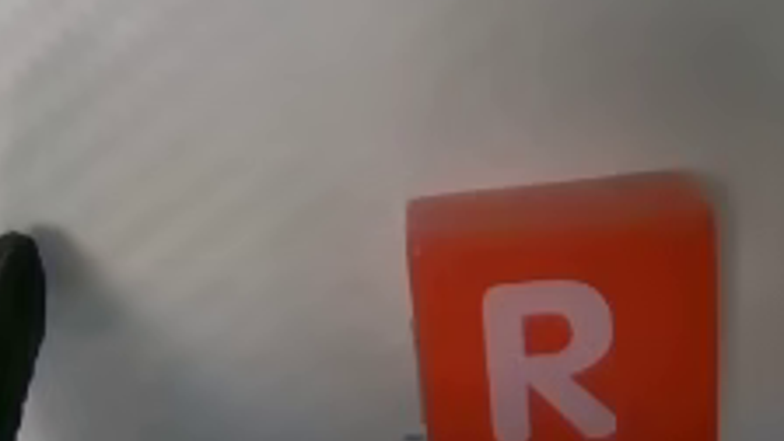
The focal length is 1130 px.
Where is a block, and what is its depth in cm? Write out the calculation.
Position in the image: (558, 271)
Endpoints: (419, 348), (715, 321)
Span in the image = √((715 − 419)² + (348 − 321)²) = 297 px
Actual span ≈ 2.8 cm
Distance = focal length × actual span ÷ span in the image = 1130 × 2.8 ÷ 297 = 10.7 cm
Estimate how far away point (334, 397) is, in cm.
13.0
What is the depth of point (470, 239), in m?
0.107
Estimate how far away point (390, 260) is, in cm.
12.3
